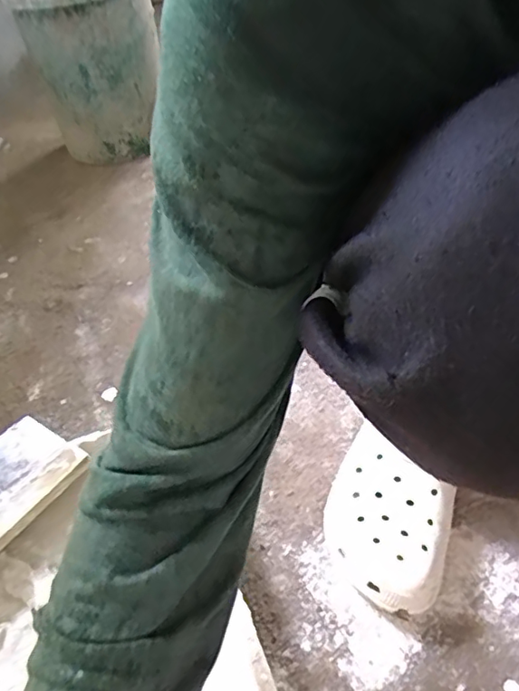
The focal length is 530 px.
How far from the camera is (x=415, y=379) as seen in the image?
0.489 ft

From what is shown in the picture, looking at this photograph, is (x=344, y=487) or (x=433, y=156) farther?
(x=344, y=487)

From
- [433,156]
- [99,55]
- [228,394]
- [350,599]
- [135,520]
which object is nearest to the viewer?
[433,156]

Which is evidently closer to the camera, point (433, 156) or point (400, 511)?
point (433, 156)

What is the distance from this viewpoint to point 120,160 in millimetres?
1153

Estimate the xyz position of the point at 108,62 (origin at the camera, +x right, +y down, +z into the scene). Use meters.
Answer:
(-0.310, -0.581, 1.056)

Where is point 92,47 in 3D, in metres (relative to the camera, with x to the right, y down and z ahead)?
(-0.336, -0.601, 1.038)

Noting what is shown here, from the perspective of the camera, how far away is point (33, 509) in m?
0.487

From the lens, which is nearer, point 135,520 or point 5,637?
point 135,520

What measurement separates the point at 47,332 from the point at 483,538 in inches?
24.79

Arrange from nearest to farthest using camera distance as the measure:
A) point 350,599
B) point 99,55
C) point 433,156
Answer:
point 433,156 → point 350,599 → point 99,55

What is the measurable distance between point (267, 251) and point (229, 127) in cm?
5.4

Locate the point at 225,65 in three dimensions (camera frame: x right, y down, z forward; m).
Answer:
(-0.012, -0.097, 0.180)

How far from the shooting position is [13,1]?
2.968 feet

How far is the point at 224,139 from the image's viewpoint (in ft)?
0.644

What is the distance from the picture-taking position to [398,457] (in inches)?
20.05

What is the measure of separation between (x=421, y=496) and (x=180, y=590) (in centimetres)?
28.2

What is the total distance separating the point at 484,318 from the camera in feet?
0.433

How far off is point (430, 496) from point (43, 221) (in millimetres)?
866

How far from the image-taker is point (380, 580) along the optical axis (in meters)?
0.456

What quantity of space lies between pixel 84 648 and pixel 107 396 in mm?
438

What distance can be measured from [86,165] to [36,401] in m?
0.723

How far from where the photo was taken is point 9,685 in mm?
426
